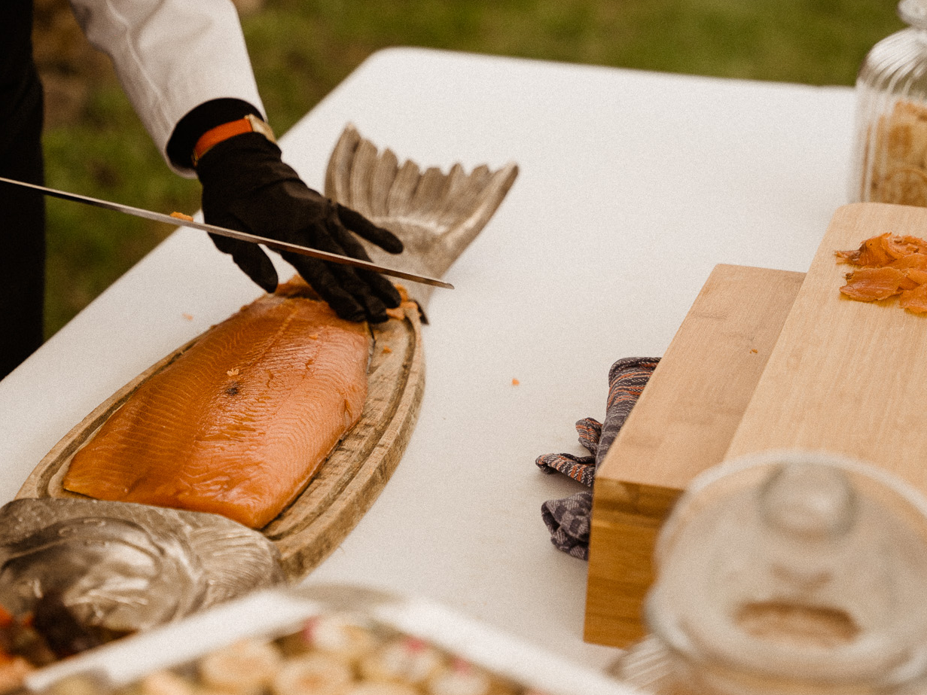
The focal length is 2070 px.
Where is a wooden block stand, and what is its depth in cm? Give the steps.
Pixel: (677, 437)
Edge pixels: (584, 638), (760, 268)
Apparent size = √((760 - 584)² + (638 - 268)²) = 410 px
Real size ≈ 21.0 cm
Depth = focal length × real size / apparent size = 2070 × 21.0 / 410 = 106.0 cm
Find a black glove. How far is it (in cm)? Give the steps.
Pixel: (293, 220)
Edge pixels: (205, 155), (394, 306)
Apparent size = √((394 - 205)² + (306 - 155)²) = 242 px
Real size ≈ 15.9 cm
Depth = focal length × real size / apparent size = 2070 × 15.9 / 242 = 136.0 cm
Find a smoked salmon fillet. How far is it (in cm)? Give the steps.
Pixel: (234, 413)
Edge pixels: (89, 495), (367, 332)
Apparent size = √((367 - 89)² + (495 - 332)²) = 322 px
Real size ≈ 18.3 cm
Depth = focal length × real size / apparent size = 2070 × 18.3 / 322 = 117.6 cm
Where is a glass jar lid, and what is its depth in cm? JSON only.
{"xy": [805, 574], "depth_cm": 84.1}
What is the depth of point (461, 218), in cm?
144.8
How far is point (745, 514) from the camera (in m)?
0.851
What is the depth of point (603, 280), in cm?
142.6
